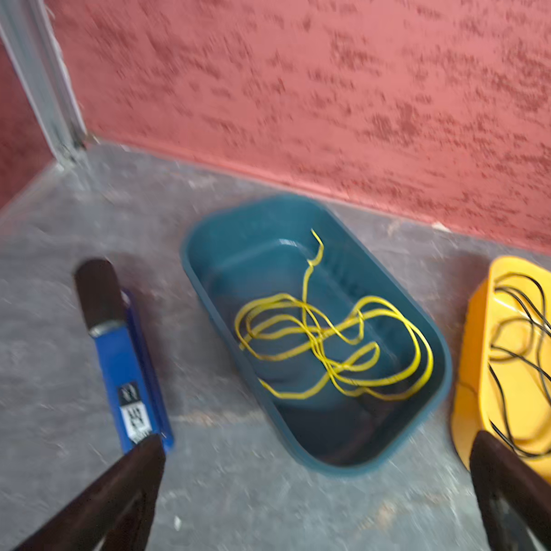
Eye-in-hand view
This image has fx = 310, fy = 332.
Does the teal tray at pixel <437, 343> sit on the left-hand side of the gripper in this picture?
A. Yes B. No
B.
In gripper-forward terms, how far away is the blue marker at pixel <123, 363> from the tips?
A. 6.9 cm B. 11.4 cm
B.
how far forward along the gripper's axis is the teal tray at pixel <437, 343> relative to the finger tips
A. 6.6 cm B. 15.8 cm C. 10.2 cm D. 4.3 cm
B.
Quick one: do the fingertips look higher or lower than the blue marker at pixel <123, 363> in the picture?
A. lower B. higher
A.
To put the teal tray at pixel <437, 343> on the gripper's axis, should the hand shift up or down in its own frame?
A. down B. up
A.
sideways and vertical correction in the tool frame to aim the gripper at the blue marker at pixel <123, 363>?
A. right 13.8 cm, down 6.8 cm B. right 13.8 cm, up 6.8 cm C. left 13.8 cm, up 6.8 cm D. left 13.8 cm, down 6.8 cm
D.
